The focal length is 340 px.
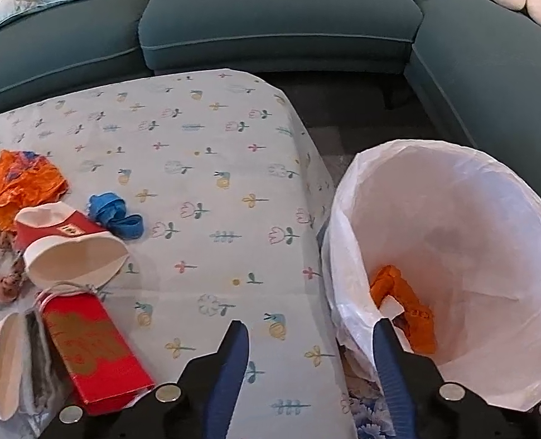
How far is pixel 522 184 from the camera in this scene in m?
0.279

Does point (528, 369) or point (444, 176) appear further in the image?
point (444, 176)

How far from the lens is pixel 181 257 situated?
0.851 feet

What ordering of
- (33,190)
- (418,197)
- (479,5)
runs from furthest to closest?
(479,5), (418,197), (33,190)

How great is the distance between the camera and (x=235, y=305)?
239mm

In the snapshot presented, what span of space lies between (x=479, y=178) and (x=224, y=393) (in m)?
0.330

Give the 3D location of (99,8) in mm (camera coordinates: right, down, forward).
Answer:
(-446, -532, 670)

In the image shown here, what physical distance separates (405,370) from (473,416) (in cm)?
2.6

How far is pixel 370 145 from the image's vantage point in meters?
0.949

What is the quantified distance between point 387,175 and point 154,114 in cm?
25.4

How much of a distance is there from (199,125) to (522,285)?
1.260ft

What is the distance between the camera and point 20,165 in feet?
0.995

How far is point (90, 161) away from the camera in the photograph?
0.317 meters

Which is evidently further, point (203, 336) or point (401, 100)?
point (401, 100)

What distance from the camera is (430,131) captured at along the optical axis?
99.5cm

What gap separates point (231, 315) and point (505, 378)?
251mm

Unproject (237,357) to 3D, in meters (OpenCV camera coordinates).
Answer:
(-0.011, 0.044, 0.104)

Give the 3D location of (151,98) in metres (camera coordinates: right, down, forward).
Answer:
(-0.142, -0.142, 0.371)

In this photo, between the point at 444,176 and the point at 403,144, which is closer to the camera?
the point at 403,144

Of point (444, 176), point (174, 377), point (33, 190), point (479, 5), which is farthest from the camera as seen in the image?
point (479, 5)

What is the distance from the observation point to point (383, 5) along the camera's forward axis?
0.704 metres

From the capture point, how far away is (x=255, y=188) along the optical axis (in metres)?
0.296

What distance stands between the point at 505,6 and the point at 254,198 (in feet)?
3.813
